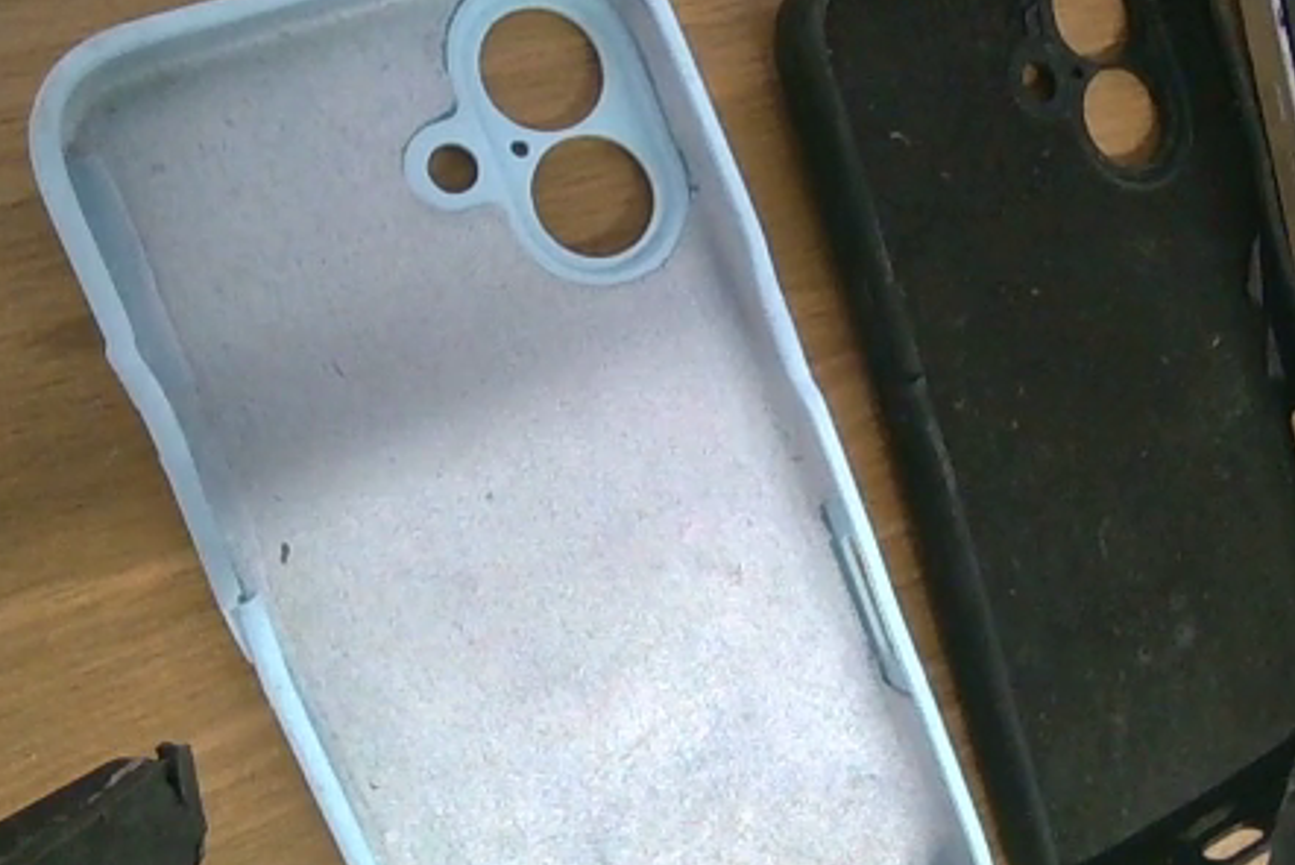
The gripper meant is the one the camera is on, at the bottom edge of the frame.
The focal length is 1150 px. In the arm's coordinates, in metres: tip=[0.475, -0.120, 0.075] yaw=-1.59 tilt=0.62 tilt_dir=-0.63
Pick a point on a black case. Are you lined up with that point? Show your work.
Black case: at (1088, 370)
Going straight down, the gripper lands at: (563, 701)
Offset right in the picture: about 0.082 m
Offset up in the picture: about 0.045 m
Picture right, in the arm's axes = (cos(yaw), sin(yaw)) = (cos(-1.59), sin(-1.59)) = (-0.019, -1.000)
Picture up, in the arm's axes = (-sin(yaw), cos(yaw)) = (1.000, -0.019)
Move = offset right * picture right + offset up * picture up = 0.082 * (-0.019, -1.000) + 0.045 * (1.000, -0.019) = (0.043, -0.083) m
Target = tip + move = (0.475, -0.120) + (0.043, -0.083) = (0.518, -0.203) m
Distance to move = sqrt(0.043^2 + (-0.083)^2) = 0.093 m
Lined up (within 0.02 m)? 0.093 >= 0.02, so no
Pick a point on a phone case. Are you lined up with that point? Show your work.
Phone case: at (514, 488)
Going straight down, the gripper lands at: (563, 701)
Offset right in the picture: about -0.007 m
Offset up in the picture: about 0.028 m
Picture right, in the arm's axes = (cos(yaw), sin(yaw)) = (cos(-1.59), sin(-1.59)) = (-0.019, -1.000)
Picture up, in the arm's axes = (-sin(yaw), cos(yaw)) = (1.000, -0.019)
Move = offset right * picture right + offset up * picture up = -0.007 * (-0.019, -1.000) + 0.028 * (1.000, -0.019) = (0.028, 0.006) m
Target = tip + move = (0.475, -0.120) + (0.028, 0.006) = (0.503, -0.114) m
Distance to move = sqrt(0.028^2 + 0.006^2) = 0.029 m
Lined up (within 0.02 m)? 0.029 >= 0.02, so no
